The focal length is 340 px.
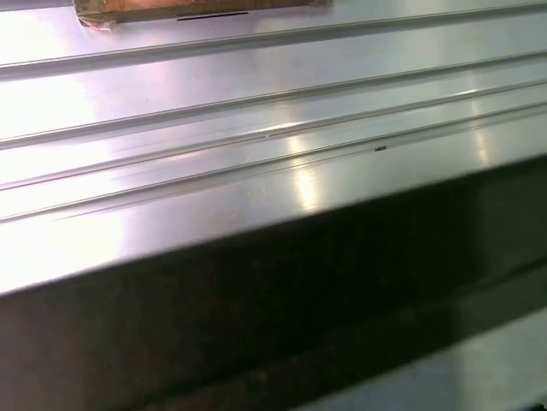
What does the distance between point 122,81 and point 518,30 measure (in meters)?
0.292

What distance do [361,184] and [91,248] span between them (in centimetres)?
16.3

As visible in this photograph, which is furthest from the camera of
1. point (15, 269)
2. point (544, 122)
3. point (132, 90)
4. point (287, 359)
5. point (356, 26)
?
point (544, 122)

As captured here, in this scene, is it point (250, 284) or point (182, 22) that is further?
point (182, 22)

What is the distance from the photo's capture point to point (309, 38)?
0.218 m

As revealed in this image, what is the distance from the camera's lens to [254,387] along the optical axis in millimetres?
136

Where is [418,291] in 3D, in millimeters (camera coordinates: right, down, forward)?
(85, 48, 195)

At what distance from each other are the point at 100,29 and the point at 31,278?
138mm

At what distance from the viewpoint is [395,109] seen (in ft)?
0.770

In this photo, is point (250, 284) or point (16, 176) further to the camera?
point (16, 176)

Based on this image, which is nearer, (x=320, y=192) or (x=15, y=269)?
(x=15, y=269)

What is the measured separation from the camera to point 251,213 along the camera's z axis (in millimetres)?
202

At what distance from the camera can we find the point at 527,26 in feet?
0.862

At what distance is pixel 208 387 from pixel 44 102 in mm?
167

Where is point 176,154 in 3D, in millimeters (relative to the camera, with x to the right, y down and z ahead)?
(-55, -32, 197)

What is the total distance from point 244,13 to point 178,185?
0.375 ft

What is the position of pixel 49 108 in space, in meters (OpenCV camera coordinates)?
(-0.119, -0.054, 0.180)

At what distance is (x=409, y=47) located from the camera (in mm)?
236

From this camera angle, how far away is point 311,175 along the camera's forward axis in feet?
0.710

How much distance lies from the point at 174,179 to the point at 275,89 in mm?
84

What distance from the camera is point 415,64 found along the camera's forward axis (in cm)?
23.8

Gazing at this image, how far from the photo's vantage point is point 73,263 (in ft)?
0.571

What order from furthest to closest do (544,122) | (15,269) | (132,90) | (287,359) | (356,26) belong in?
(544,122) → (356,26) → (132,90) → (15,269) → (287,359)
